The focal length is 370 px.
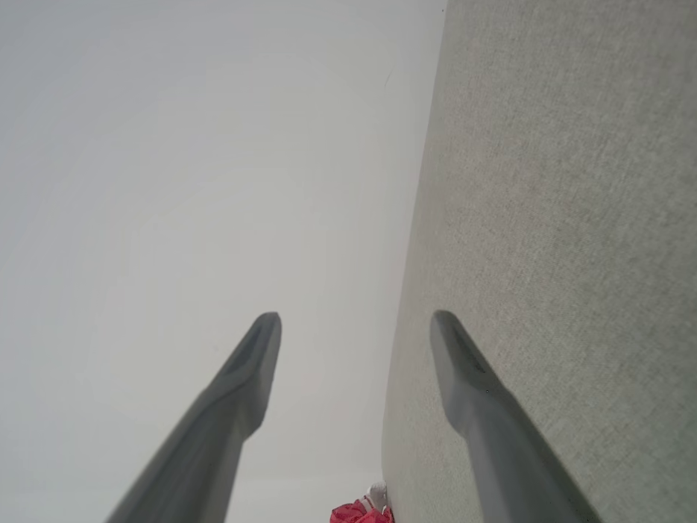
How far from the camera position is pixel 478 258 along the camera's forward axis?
0.762ft

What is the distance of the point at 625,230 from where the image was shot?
0.129 metres

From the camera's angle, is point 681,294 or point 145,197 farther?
point 145,197

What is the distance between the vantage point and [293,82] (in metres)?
0.495

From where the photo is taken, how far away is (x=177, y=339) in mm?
660

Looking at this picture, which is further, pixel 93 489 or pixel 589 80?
pixel 93 489

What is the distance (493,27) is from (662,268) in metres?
0.169

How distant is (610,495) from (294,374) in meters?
0.628

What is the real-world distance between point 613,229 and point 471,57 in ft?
0.546

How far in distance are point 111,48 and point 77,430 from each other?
76.1cm

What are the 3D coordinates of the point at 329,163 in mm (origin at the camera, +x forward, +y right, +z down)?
(557, -28, -148)

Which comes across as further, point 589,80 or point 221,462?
point 589,80

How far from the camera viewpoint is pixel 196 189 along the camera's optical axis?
545mm

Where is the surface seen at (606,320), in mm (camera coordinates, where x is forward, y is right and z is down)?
(138, 98, 22)

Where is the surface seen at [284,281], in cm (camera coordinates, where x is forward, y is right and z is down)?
(64.4, -11.2, 3.6)

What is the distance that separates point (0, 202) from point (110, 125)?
21.0cm

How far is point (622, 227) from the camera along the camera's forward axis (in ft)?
0.424

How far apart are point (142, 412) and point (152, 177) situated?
1.645 feet

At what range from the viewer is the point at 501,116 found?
0.203 m

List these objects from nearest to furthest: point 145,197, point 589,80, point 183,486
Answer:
point 183,486 < point 589,80 < point 145,197

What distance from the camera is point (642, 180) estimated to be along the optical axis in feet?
0.399

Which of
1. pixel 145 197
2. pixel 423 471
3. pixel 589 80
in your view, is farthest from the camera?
pixel 145 197

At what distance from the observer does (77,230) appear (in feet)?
1.790
